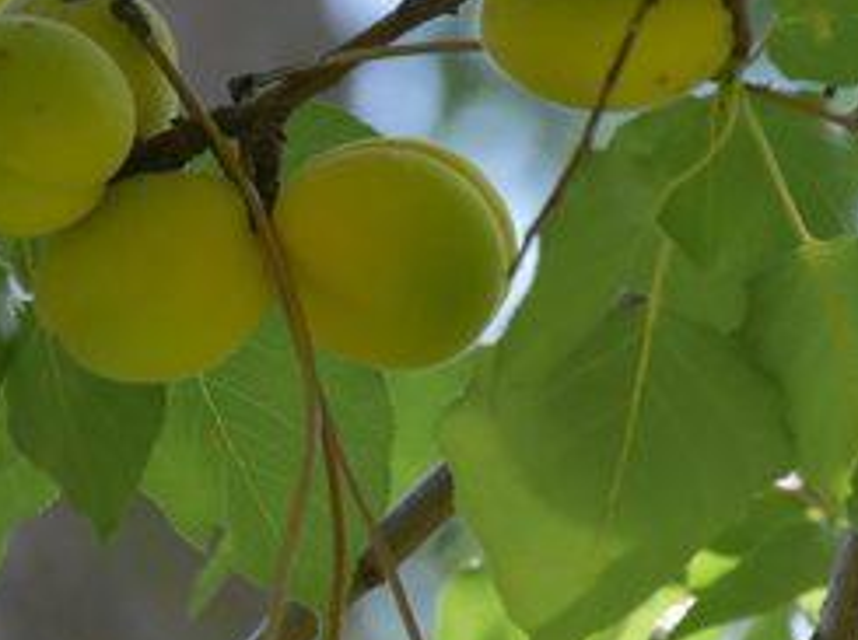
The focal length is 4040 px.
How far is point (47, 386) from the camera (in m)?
0.705
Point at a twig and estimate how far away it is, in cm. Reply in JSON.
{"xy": [306, 78], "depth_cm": 69.3}
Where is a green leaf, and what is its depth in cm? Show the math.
Pixel: (611, 463)
Edges: (495, 575), (737, 347)
Apparent span = √((737 − 495)² + (575 − 347)²) = 332 px
True span ≈ 5.4 cm
Depth = focal length × true span / apparent span = 4040 × 5.4 / 332 = 65.7 cm
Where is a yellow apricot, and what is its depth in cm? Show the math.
Pixel: (600, 33)
Edges: (488, 54), (730, 19)
Apparent span = √((730 − 488)² + (54 − 19)²) = 245 px
True span ≈ 3.8 cm
Depth = focal length × true span / apparent span = 4040 × 3.8 / 245 = 62.7 cm
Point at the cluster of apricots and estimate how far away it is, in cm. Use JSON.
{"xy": [75, 141], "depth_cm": 66.3}
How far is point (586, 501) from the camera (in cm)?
65.2
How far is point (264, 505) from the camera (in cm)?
74.9
